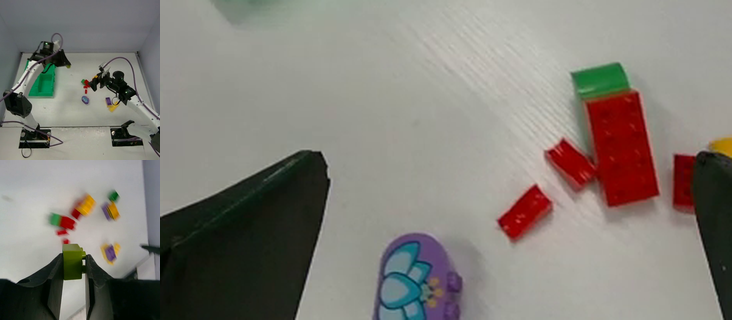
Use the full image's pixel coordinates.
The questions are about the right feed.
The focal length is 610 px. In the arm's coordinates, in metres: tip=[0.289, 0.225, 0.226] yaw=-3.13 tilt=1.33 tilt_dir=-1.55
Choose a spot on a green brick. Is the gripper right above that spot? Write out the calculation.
Green brick: at (601, 82)
Spot straight below the gripper: (532, 293)
Error right in the image ≈ 0.044 m
Error up in the image ≈ 0.117 m
Image right, in the arm's axes = (cos(yaw), sin(yaw)) = (cos(-3.13), sin(-3.13)) = (-1.000, -0.012)
Image up, in the arm's axes = (-sin(yaw), cos(yaw)) = (0.012, -1.000)
Move = error right × image right + error up × image up = 0.044 × (-1.000, -0.012) + 0.117 × (0.012, -1.000) = (-0.043, -0.118) m
Target = tip + move = (0.289, 0.225) + (-0.043, -0.118) = (0.246, 0.107) m
Distance to move = √((-0.043)² + (-0.118)²) = 0.126 m
Lined up (within 0.02 m)? 0.126 ≥ 0.02, so no
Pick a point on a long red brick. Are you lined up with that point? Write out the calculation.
Long red brick: at (622, 147)
Spot straight below the gripper: (532, 293)
Error right in the image ≈ 0.054 m
Error up in the image ≈ 0.075 m
Image right, in the arm's axes = (cos(yaw), sin(yaw)) = (cos(-3.13), sin(-3.13)) = (-1.000, -0.012)
Image up, in the arm's axes = (-sin(yaw), cos(yaw)) = (0.012, -1.000)
Move = error right × image right + error up × image up = 0.054 × (-1.000, -0.012) + 0.075 × (0.012, -1.000) = (-0.053, -0.076) m
Target = tip + move = (0.289, 0.225) + (-0.053, -0.076) = (0.236, 0.149) m
Distance to move = √((-0.053)² + (-0.076)²) = 0.093 m
Lined up (within 0.02 m)? 0.093 ≥ 0.02, so no
